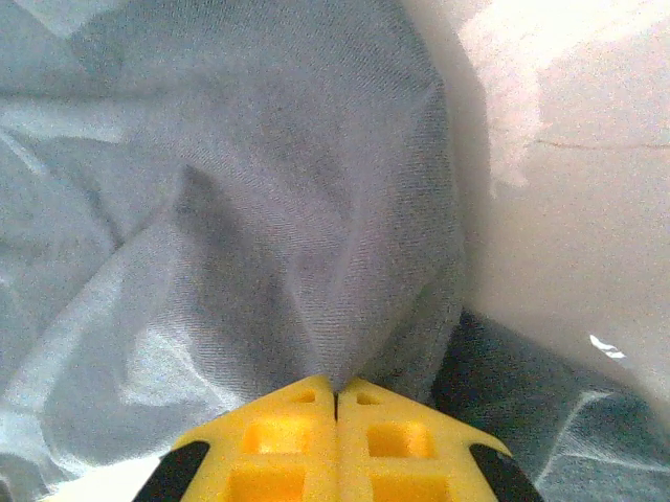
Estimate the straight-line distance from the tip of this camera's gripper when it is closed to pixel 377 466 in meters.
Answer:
0.04

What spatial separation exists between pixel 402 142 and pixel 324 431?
0.217 feet

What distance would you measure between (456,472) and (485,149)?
0.235ft

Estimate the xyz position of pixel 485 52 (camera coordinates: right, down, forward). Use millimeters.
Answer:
(34, -45, 92)

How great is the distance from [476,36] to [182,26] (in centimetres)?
9.1

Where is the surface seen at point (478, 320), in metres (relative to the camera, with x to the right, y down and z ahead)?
(0.039, 0.019, 0.110)

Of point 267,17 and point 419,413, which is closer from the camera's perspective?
point 419,413

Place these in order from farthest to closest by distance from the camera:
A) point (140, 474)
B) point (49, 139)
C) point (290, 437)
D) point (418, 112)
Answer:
point (140, 474) → point (49, 139) → point (418, 112) → point (290, 437)

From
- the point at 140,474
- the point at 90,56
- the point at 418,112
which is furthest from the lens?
the point at 140,474

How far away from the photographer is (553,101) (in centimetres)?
8.8

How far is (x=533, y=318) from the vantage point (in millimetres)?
104

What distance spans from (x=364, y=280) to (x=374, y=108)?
0.147 feet

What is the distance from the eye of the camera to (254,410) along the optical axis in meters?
0.07

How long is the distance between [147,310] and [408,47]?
127 millimetres

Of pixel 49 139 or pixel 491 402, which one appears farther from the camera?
pixel 49 139

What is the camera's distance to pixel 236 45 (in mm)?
122

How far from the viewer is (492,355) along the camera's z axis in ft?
0.36

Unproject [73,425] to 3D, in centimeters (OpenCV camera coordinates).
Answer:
(-14.1, 9.5, 22.2)

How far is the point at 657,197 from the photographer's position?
0.276ft

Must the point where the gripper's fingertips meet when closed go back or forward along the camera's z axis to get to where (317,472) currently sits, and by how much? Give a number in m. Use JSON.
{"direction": "back", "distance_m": 0.037}

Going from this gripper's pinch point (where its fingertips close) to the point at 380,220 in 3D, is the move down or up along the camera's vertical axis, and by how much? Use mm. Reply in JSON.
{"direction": "up", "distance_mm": 41}

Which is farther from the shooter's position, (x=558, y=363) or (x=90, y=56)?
(x=90, y=56)

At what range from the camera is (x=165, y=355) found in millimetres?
151

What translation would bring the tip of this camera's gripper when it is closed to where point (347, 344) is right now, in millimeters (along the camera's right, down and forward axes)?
(2, -12, 1)

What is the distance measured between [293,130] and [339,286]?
4.9 cm

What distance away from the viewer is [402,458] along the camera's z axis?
6.0 centimetres

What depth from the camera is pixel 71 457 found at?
22.8cm
